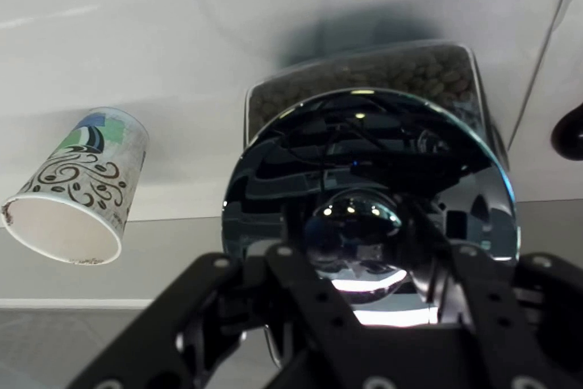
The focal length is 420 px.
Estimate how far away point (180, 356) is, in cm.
8.8
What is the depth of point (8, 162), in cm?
43.3
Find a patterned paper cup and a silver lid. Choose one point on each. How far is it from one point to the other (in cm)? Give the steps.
Patterned paper cup: pixel (82, 183), depth: about 29.5 cm
Silver lid: pixel (361, 135), depth: about 17.5 cm
Offset across the image: about 17.3 cm
Depth offset = 29.5 - 17.5 = 12.0 cm
Total distance = sqrt(offset across the image^2 + depth offset^2) = sqrt(17.3^2 + 12.0^2) = 21.1 cm
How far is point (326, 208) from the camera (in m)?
0.170
